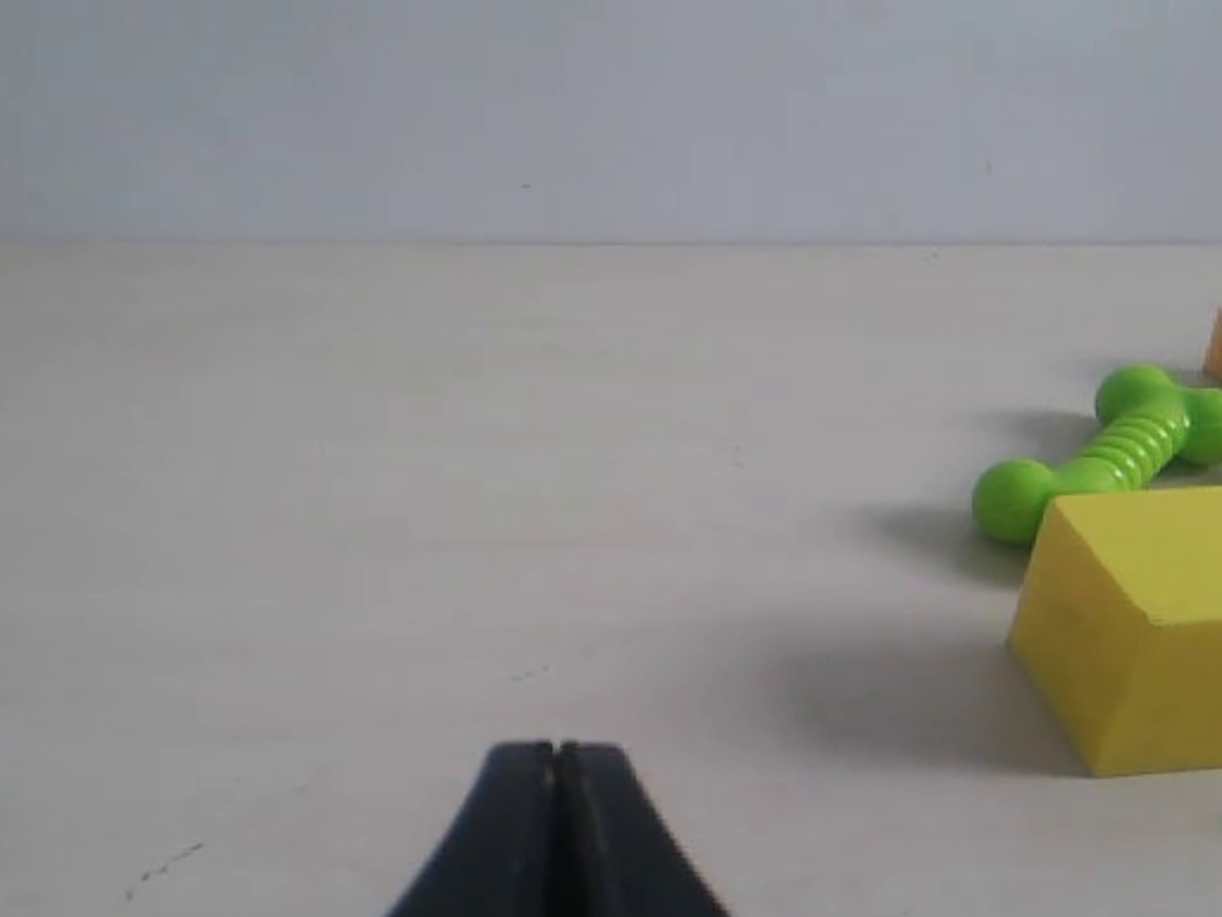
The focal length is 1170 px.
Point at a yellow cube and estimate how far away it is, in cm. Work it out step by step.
Position in the image: (1166, 629)
Edges: (1157, 492), (1176, 770)
Size in pixels = sqrt((1176 - 1157)**2 + (770 - 492)**2) = 279 px
Real size ~ 8.2 cm
Depth = focal length * real size / size in pixels = 1170 * 8.2 / 279 = 34.4 cm
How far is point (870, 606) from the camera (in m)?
0.411
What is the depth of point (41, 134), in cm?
64.6
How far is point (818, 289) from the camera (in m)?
0.623
